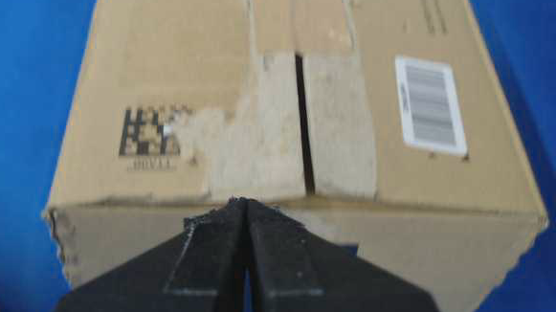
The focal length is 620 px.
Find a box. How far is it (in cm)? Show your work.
Location: (324, 88)
Endpoints: (73, 103), (523, 147)
Size in pixels = √((523 - 73)² + (147 - 103)²) = 452 px
True size ≈ 20.7 cm
Depth = focal length × true size / size in pixels = 620 × 20.7 / 452 = 28.4 cm
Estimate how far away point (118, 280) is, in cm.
10.1
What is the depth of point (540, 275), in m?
0.374
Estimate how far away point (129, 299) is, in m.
0.096
